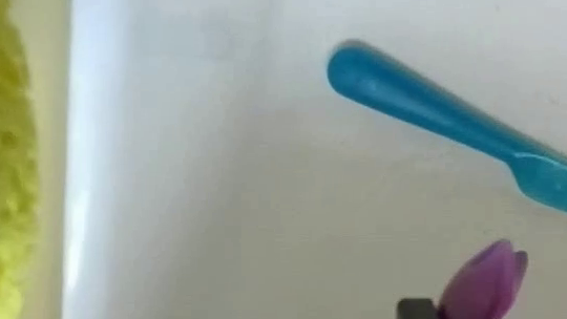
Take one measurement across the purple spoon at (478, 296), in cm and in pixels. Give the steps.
Real size ~ 1.3 cm
Edges: (453, 277), (503, 316)
Size in pixels = sqrt((503 - 453)**2 + (316 - 277)**2) = 63 px
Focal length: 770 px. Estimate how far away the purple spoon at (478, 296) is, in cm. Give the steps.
Distance = focal length * real size / size in pixels = 770 * 1.3 / 63 = 15.9 cm
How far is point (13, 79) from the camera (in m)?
0.11
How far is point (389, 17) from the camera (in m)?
0.32
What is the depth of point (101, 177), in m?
0.37
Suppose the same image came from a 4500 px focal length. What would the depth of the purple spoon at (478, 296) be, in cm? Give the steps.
Distance = focal length * real size / size in pixels = 4500 * 1.3 / 63 = 92.9 cm
